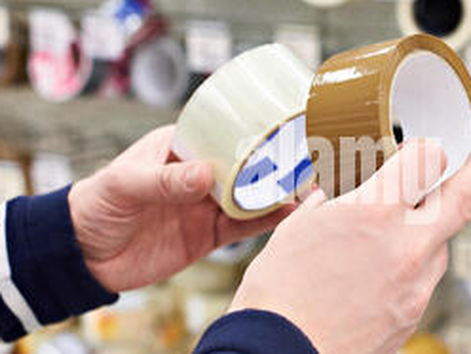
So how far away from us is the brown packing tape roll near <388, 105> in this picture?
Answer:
68.3 centimeters
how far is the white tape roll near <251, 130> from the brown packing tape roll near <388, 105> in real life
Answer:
12.5 centimeters
